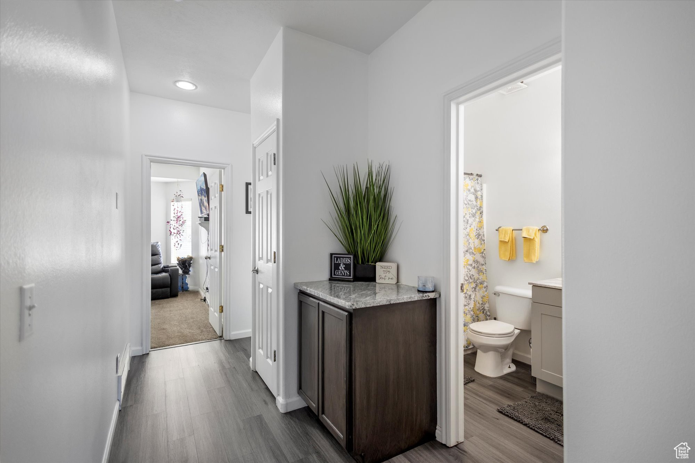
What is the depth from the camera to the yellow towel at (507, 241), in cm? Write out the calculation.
Edge pixels: (506, 226), (507, 260)
Actual size parallel to the image plane ≈ 34.5 cm
Size in the image = √((507 - 506)² + (260 - 226)²) = 34 px
Focal length ≈ 340 px
Depth = focal length · actual size / size in the image = 340 · 34.5 / 34 = 345.0 cm
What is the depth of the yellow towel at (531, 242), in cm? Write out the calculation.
Edge pixels: (531, 226), (531, 262)
Actual size parallel to the image plane ≈ 34.4 cm
Size in the image = 262 - 226 = 36 px
Depth = focal length · actual size / size in the image = 340 · 34.4 / 36 = 324.9 cm
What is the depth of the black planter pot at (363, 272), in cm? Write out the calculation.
Edge pixels: (354, 272), (375, 272)
Actual size parallel to the image plane ≈ 15.9 cm
Size in the image = 375 - 354 = 21 px
Depth = focal length · actual size / size in the image = 340 · 15.9 / 21 = 257.4 cm
